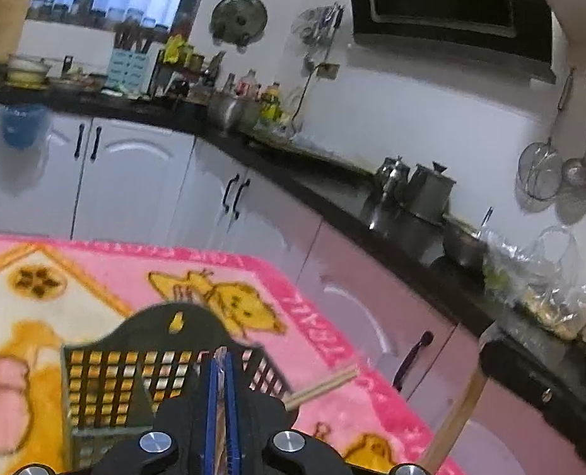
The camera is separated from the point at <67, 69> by 144.3 cm.
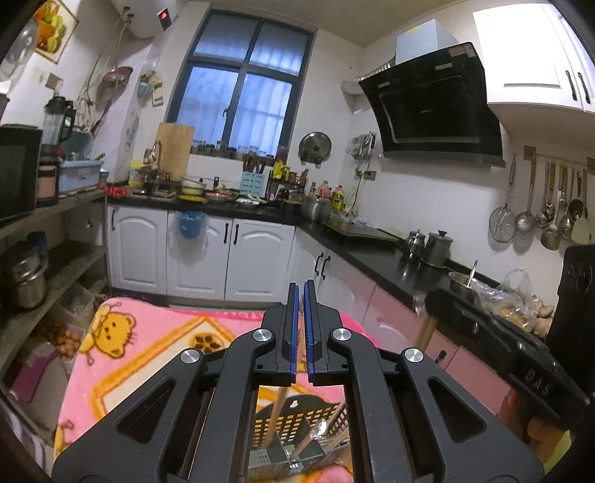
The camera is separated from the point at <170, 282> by 131.9 cm.
